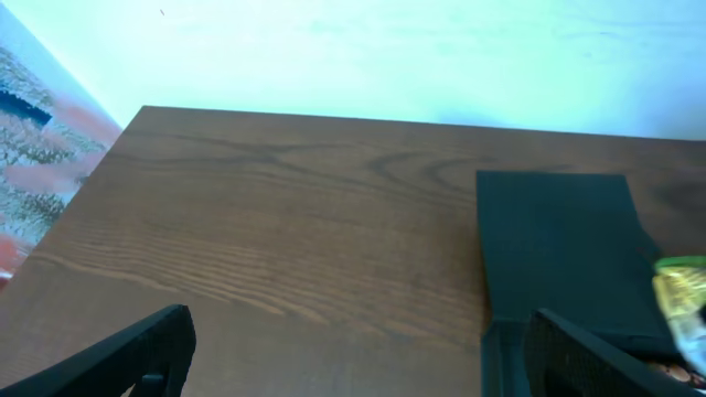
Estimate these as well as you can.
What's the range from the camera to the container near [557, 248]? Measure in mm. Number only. 420
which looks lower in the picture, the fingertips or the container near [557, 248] the fingertips
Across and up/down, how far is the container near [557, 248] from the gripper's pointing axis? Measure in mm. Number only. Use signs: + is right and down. +239, +166
